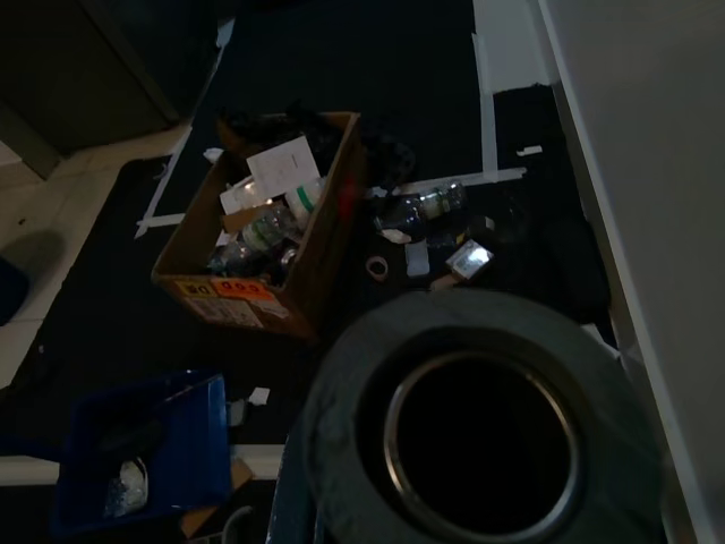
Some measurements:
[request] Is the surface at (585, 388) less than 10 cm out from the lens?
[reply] yep
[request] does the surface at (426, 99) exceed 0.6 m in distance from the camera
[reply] yep
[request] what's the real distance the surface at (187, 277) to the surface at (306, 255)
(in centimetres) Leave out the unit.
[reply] 19.8
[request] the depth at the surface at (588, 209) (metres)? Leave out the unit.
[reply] 0.762
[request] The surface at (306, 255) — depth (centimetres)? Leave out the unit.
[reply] 71.0
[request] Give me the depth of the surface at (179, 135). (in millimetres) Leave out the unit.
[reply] 1281
